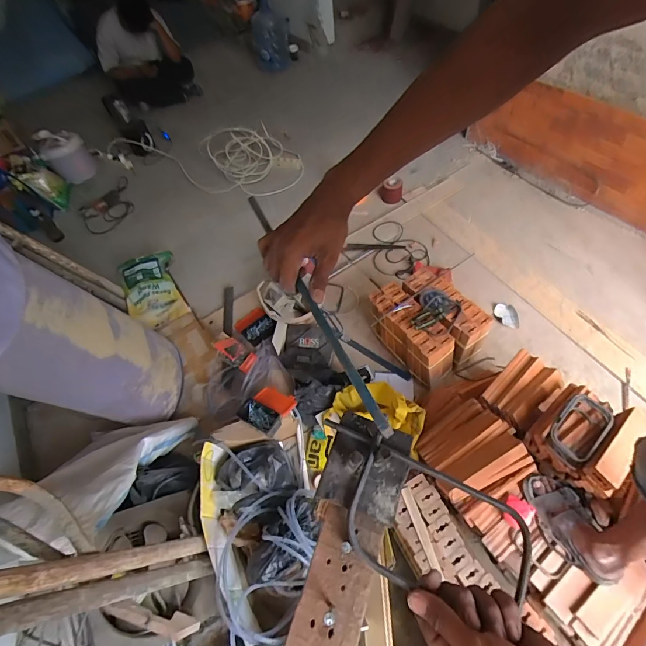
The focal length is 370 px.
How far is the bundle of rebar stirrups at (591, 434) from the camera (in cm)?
95.1
